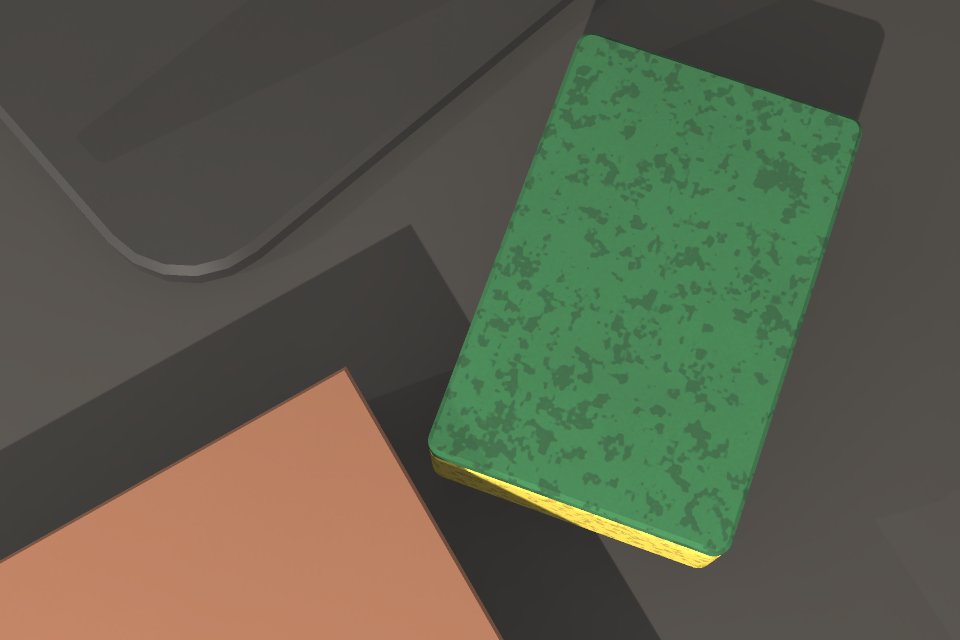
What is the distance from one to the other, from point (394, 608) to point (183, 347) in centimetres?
9.4

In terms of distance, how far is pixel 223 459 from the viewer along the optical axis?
0.320m

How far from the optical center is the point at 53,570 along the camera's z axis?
314 mm

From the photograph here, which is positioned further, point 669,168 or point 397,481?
point 669,168

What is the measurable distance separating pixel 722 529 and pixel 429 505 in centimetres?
7.2

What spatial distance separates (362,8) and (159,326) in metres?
0.094

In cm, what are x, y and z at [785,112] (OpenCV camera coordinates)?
(7.0, -4.8, 34.8)

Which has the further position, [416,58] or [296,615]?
[416,58]

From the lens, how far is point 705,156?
34.5 centimetres

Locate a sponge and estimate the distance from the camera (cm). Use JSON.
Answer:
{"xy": [646, 301], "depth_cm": 33.7}

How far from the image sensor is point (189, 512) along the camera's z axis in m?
0.317

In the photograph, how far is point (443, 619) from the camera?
0.311 metres

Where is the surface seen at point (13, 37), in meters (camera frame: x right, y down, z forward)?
(-0.117, -0.071, 0.378)

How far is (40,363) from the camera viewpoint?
36.6 cm

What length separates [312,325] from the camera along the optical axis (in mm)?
369

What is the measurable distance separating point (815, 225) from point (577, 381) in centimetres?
6.5

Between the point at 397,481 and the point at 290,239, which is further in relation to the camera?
the point at 290,239

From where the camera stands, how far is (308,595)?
31.3 centimetres
